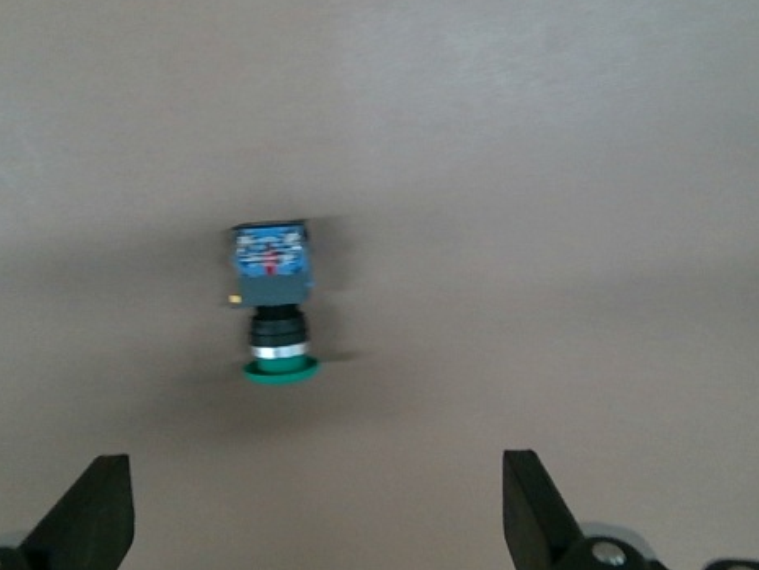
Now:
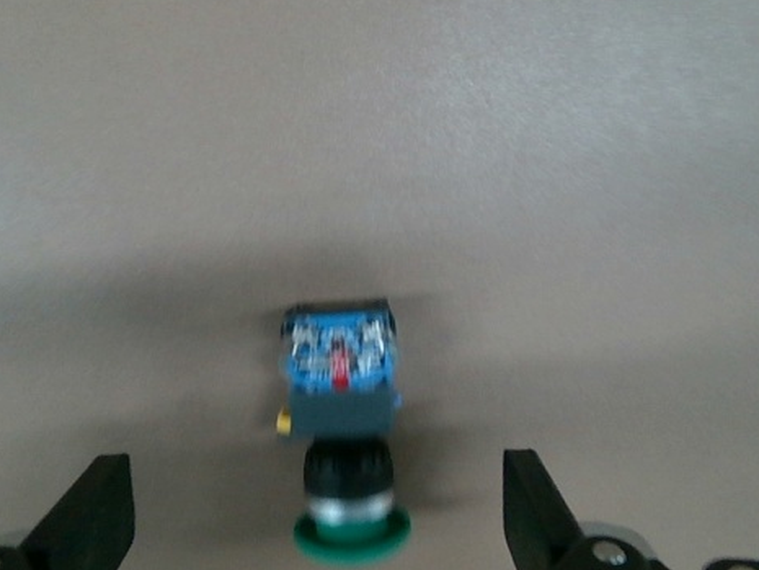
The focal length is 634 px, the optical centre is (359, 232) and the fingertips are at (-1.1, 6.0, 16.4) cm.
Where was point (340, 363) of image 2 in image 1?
[270, 258]
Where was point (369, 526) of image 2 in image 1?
[292, 362]
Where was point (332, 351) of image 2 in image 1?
[264, 251]
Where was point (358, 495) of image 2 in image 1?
[285, 344]
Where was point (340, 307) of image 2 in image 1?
[271, 224]
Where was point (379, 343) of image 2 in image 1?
[297, 245]
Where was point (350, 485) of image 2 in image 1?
[278, 337]
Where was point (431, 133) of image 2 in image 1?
[335, 107]
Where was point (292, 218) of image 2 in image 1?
[240, 165]
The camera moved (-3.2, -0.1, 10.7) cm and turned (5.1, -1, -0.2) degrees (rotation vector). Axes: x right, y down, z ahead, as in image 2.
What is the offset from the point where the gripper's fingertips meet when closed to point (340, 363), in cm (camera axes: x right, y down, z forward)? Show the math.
Same point in image 1: (270, 258)
Lens distortion: small
Without the rotation = (270, 258) rotated by (-5.1, 1, 0.2) degrees = (280, 314)
Disparity in x = 280 − 340 = -60 px
Pixels from centre = 280 − 359 = -79 px
Depth = (focal length × move right − pixels from centre × move ahead) / disparity = (634 × (-3.2) − (-79) × 10.7) / (-60) = (-2028.8 − (-845.3)) / (-60) = -1183.5 / (-60) = 19.7 cm
Right of the camera = (x − centre x) × depth / focal length = (340 − 359) × 19.7 / 634 = -0.6 cm
Down from the camera = (y − centre y) × depth / focal length = (363 − 232) × 19.7 / 634 = 4.1 cm
Offset = (right, down, depth) − fingertips = (-0.6, 4.1, 19.7) − (-1.1, 6.0, 16.4) = (0.5, -1.9, 3.3) cm
Would the fingertips close on that exact spot? no
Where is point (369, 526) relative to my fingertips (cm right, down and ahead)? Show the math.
Same point in image 1: (292, 362)
Lens distortion: small
Without the rotation = (292, 362) rotated by (-5.1, 1, 0.2) degrees = (301, 422)
Disparity in y = 422 − 526 = -104 px
Pixels from centre = 422 − 232 = 190 px
Depth = (focal length × move down − pixels from centre × move ahead) / disparity = (634 × (-0.1) − 190 × 10.7) / (-104) = (-63.4 − 2033) / (-104) = -2096.4 / (-104) = 20.2 cm
Right of the camera = (x − centre x) × depth / focal length = (369 − 359) × 20.2 / 634 = 0.3 cm
Down from the camera = (y − centre y) × depth / focal length = (526 − 232) × 20.2 / 634 = 9.4 cm
Offset = (right, down, depth) − fingertips = (0.3, 9.4, 20.2) − (-1.1, 6.0, 16.4) = (1.4, 3.4, 3.8) cm
Would the fingertips close on that exact spot? no
